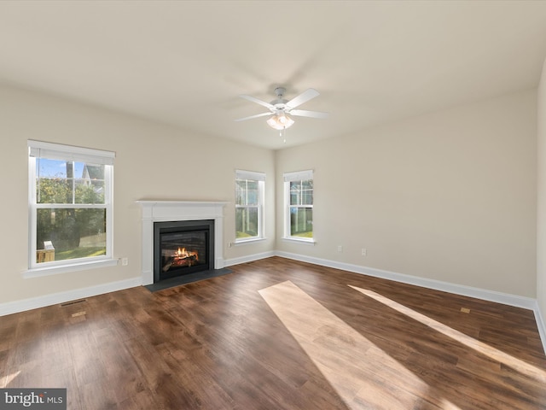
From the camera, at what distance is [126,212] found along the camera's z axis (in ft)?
12.6

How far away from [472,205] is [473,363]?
2247 mm

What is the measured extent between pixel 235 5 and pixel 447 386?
123 inches

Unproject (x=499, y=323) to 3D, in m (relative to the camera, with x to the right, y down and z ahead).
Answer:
(2.46, 1.29, 2.67)

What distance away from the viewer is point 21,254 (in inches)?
119

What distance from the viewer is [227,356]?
6.91 feet

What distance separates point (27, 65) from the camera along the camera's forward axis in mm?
2494

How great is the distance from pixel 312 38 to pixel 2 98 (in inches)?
143

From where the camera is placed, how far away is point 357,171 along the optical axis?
4.72 meters

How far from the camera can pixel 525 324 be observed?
2650mm

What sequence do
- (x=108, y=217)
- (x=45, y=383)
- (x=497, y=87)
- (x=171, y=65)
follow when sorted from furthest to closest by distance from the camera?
1. (x=108, y=217)
2. (x=497, y=87)
3. (x=171, y=65)
4. (x=45, y=383)

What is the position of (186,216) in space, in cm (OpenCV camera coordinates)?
(-159, 21, 450)

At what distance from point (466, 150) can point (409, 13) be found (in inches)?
97.0

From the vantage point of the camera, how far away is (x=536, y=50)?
2273mm

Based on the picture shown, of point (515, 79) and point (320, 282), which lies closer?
point (515, 79)

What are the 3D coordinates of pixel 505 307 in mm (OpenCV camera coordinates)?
(2928, 1284, 3090)

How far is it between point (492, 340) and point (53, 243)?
519 cm

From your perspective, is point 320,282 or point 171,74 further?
point 320,282

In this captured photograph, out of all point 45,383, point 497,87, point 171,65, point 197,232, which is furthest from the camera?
point 197,232

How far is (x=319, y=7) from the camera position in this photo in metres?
1.78

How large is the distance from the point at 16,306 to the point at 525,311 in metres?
6.15

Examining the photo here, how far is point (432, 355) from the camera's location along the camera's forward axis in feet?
6.91

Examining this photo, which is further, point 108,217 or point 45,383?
point 108,217
